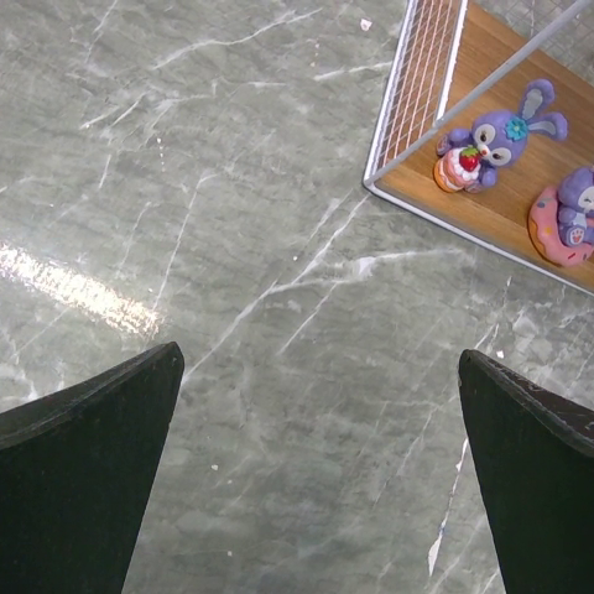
the pink toy at pixel (543, 229) side relative to gripper (left/right): Right
fingers to the pink toy at pixel (543, 229) forward along the approach axis: 180 millimetres
